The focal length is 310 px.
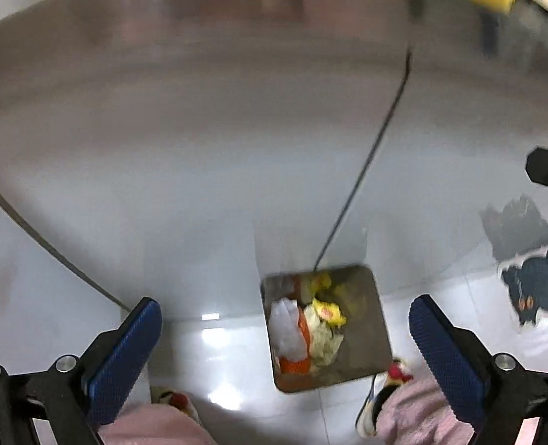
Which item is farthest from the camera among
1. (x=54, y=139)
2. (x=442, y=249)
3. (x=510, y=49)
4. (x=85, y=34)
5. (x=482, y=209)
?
(x=442, y=249)

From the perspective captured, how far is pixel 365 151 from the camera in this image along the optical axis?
257 millimetres

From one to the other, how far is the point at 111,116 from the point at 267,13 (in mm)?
128

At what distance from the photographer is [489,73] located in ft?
0.55

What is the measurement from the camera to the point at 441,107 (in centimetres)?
21.5

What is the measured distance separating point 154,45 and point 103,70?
41 mm

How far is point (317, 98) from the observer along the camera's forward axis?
0.653 feet

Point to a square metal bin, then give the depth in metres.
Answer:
[327,325], 0.540 metres

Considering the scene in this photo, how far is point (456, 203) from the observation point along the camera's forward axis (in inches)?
14.96

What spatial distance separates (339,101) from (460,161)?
7.14 inches

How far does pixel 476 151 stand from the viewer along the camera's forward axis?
0.27 m

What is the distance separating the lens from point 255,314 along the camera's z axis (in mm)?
775

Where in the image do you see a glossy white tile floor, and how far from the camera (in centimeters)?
(233, 365), 73.7 centimeters

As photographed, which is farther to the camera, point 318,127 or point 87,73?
point 318,127

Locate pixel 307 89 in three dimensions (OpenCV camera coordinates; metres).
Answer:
(0.022, -0.089, 0.190)

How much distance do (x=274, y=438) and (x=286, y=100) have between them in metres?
0.79

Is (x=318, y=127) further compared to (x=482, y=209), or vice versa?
(x=482, y=209)

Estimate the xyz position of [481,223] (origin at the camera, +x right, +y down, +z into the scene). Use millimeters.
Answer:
(394, 5, 485)

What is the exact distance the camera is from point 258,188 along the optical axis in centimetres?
28.6
